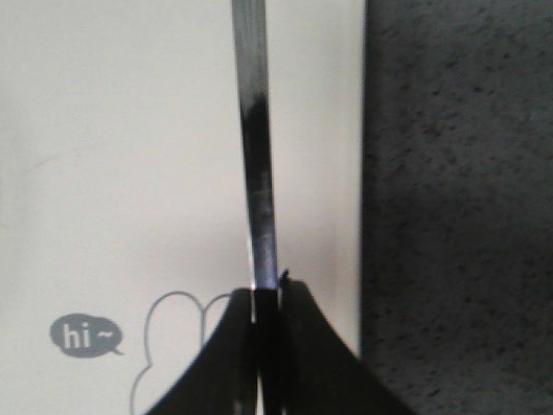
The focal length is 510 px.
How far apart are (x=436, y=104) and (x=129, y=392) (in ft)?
0.562

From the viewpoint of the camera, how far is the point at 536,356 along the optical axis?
0.650 ft

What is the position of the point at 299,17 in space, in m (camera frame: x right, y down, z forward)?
(0.010, -0.079, 0.212)

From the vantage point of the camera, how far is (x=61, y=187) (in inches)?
8.78

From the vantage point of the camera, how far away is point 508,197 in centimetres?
20.2

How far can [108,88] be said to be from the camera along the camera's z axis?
22.2 centimetres

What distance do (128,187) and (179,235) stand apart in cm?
3.1

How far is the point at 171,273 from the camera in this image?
0.708 ft

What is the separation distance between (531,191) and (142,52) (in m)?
0.168

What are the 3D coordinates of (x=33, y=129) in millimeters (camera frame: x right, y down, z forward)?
(-108, -35, 225)

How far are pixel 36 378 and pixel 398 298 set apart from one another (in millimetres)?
155

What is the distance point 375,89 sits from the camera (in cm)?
20.9

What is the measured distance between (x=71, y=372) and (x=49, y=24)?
0.499 feet

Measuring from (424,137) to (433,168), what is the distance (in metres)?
0.013

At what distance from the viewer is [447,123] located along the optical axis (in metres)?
0.205

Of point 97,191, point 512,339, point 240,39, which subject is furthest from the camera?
point 97,191

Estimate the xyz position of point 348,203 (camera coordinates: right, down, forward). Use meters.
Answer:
(0.027, -0.002, 0.197)

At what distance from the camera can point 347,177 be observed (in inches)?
7.86

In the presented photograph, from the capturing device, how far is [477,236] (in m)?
0.202

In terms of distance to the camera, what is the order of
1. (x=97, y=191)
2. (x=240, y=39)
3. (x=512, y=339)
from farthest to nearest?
1. (x=97, y=191)
2. (x=512, y=339)
3. (x=240, y=39)

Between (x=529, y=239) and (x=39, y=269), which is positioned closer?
(x=529, y=239)
